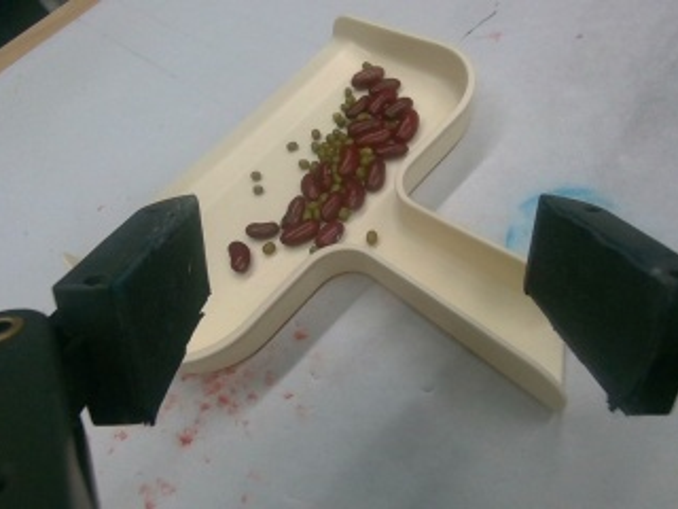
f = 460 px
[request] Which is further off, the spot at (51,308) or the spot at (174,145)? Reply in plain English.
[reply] That's the spot at (174,145).
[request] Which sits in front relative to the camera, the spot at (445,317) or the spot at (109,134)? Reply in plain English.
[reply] The spot at (445,317) is the nearer one.
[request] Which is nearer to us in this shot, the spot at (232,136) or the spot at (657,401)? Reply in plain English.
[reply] the spot at (657,401)
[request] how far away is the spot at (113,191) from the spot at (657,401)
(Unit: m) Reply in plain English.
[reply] About 0.240m.
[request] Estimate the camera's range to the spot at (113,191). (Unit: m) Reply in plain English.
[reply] Roughly 0.236m from the viewpoint.
